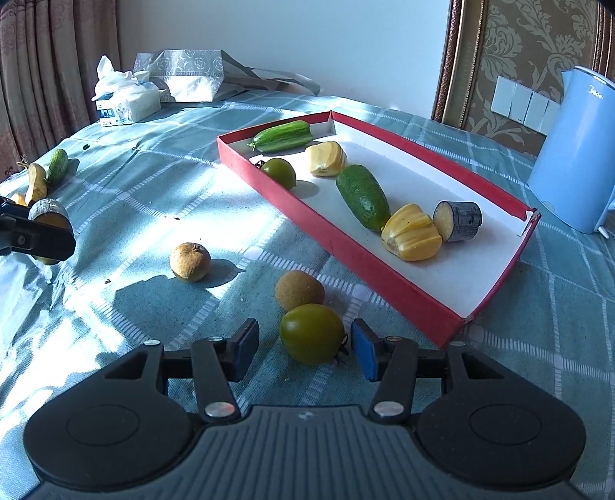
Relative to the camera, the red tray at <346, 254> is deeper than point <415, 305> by 1.4 in.
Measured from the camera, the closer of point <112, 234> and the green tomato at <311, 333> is the green tomato at <311, 333>.
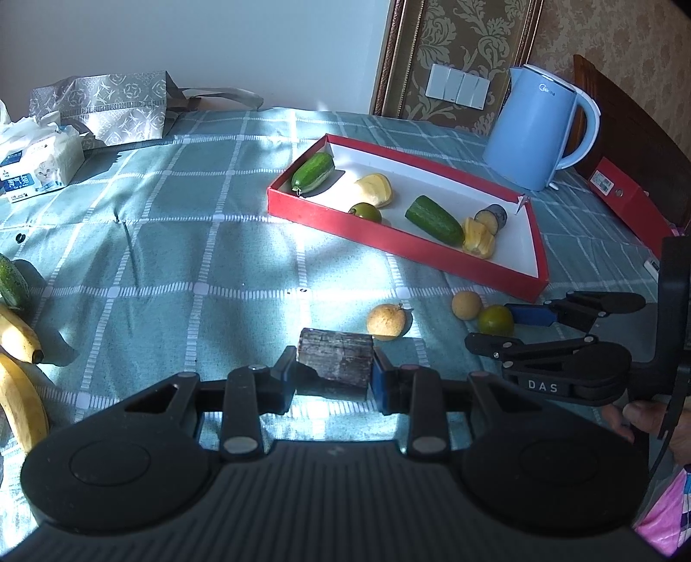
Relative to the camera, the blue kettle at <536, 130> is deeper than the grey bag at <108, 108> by 3.1 in.
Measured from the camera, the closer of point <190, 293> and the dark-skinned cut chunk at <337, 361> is the dark-skinned cut chunk at <337, 361>.
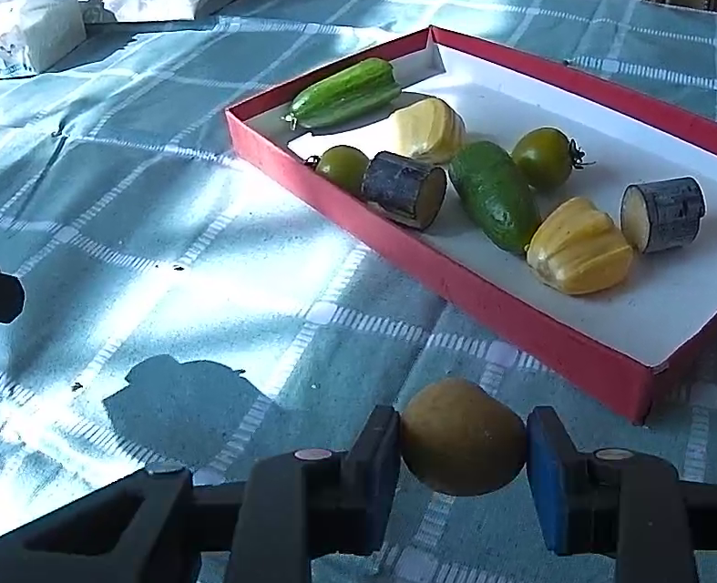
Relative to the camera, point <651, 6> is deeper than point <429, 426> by 18.3 in.
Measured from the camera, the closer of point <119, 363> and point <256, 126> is point <119, 363>.
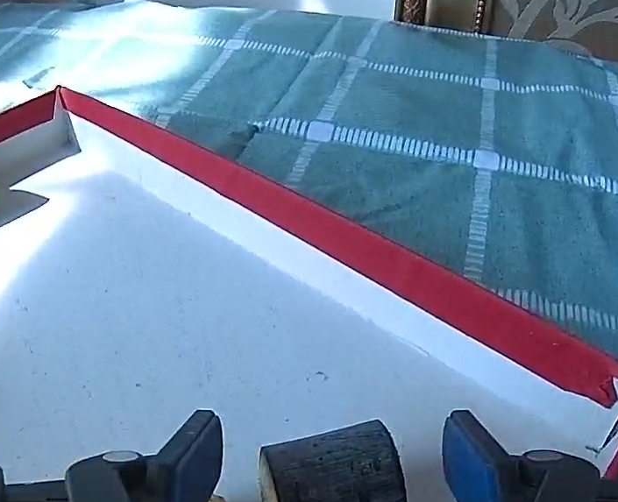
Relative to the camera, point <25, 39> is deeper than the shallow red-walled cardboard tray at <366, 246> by 9.0 in.
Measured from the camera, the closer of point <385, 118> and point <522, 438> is point <522, 438>.
